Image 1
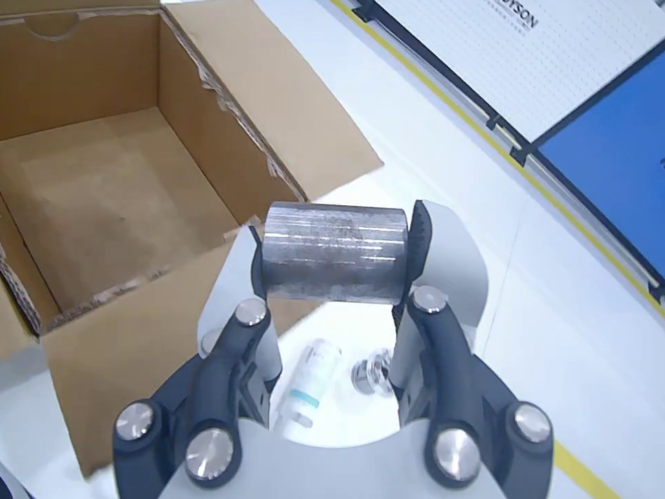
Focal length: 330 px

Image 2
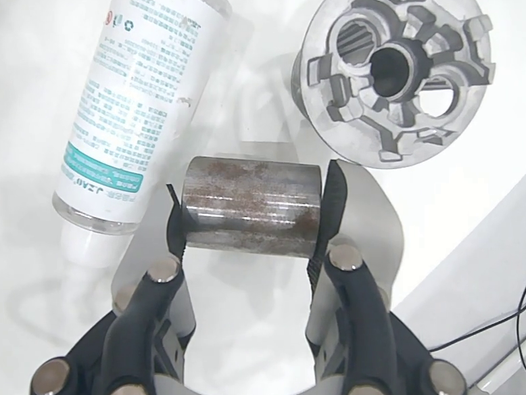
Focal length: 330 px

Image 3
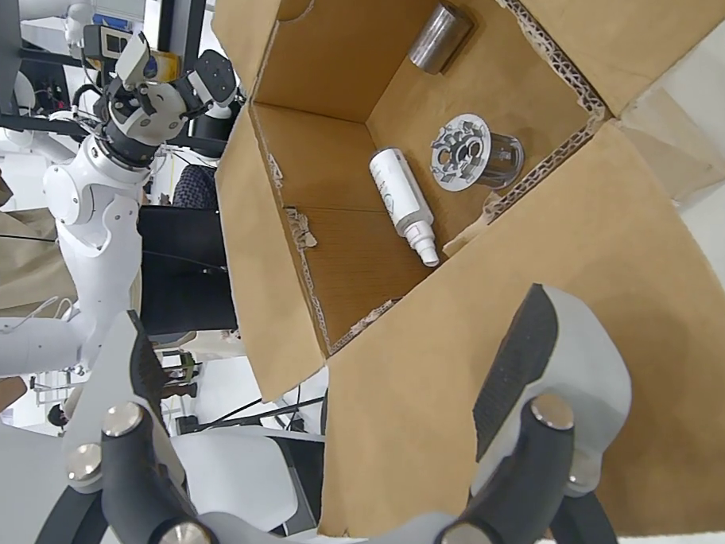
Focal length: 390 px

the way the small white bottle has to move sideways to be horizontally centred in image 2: right.
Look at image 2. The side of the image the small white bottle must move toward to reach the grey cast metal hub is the right.
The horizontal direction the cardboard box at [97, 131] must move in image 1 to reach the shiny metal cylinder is right.
